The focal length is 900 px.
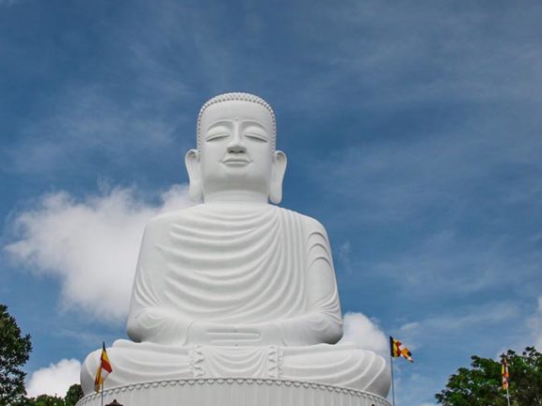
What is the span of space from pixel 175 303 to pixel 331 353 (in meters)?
4.81

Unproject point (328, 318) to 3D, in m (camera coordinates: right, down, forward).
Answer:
(1.52, 3.03, 23.57)

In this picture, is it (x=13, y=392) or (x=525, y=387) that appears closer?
(x=13, y=392)

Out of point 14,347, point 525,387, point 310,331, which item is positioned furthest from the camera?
point 525,387

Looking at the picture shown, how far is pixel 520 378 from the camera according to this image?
112 feet

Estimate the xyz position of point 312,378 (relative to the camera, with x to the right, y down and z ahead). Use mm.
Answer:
(974, 4086, 20838)

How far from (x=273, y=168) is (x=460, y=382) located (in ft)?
43.1

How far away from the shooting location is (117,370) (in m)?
21.1

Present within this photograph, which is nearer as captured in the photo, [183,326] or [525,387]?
[183,326]

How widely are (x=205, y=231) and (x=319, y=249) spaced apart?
128 inches

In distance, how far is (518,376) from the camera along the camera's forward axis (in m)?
34.1

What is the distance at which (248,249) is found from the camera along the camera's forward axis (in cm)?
2501

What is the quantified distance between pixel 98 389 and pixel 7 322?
249 centimetres

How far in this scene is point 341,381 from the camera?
21092mm

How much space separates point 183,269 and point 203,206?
2.43 m

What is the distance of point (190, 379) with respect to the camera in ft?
66.6

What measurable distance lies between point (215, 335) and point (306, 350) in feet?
7.74

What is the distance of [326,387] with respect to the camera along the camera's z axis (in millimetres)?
20638

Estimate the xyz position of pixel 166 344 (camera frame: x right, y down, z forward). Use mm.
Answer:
(-2632, 3551, 22361)

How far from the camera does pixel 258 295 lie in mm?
23963

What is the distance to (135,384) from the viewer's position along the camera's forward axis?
67.5ft

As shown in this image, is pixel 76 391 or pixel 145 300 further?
pixel 76 391

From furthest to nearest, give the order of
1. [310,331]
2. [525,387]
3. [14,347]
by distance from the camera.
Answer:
[525,387] > [310,331] > [14,347]
